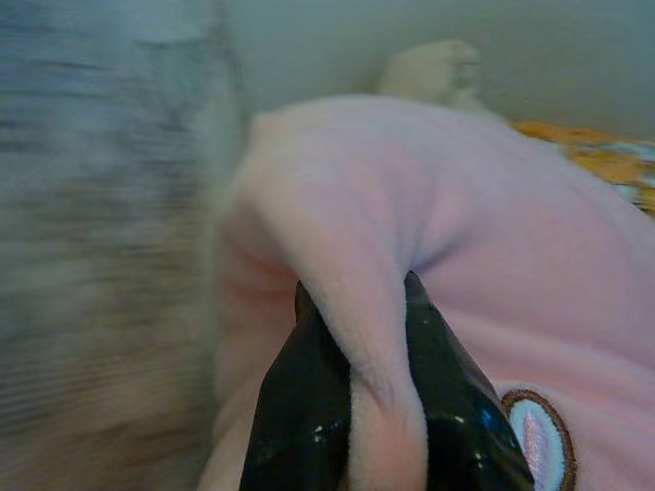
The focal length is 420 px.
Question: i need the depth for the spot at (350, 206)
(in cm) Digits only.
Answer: 7.5

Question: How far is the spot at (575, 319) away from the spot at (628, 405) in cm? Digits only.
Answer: 2.2

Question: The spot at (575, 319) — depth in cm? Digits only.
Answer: 10.8

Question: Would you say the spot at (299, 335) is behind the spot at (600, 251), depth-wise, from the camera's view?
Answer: no

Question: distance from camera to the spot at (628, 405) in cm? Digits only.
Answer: 9.4

